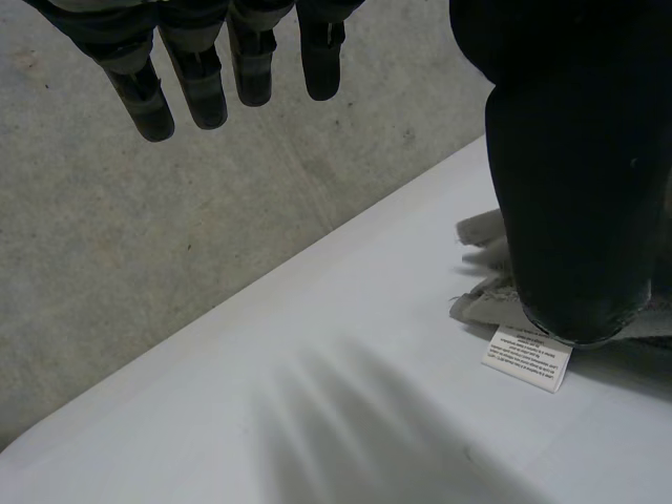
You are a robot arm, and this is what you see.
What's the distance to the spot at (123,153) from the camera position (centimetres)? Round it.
58 cm from the camera.

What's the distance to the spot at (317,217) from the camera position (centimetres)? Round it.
69 cm or so.

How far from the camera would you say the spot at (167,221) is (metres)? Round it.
I'd say 0.61 m.

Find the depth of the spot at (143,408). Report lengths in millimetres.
About 445 mm from the camera.

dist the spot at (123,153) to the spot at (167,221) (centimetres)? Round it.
That's roughly 11 cm.

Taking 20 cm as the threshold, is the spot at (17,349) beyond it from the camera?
Yes

